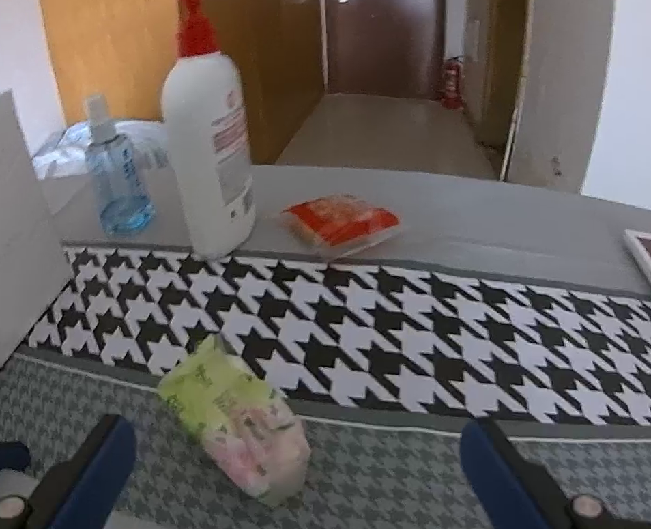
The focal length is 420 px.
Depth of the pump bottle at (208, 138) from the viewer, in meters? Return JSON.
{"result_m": 0.254}
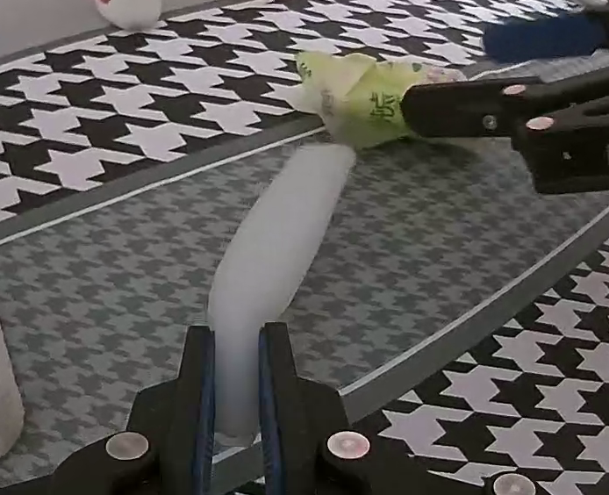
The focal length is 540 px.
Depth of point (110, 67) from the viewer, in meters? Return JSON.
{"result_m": 0.250}
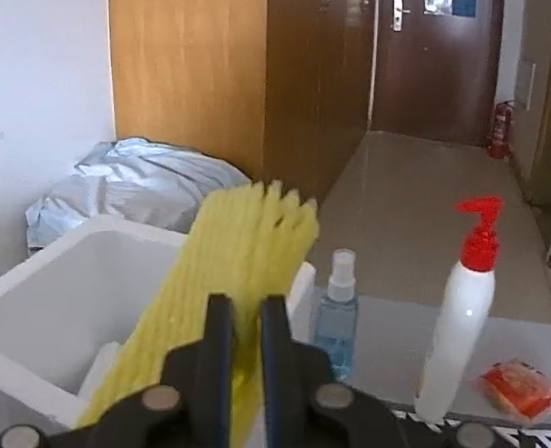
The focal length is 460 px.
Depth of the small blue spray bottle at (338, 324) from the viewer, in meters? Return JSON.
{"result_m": 0.393}
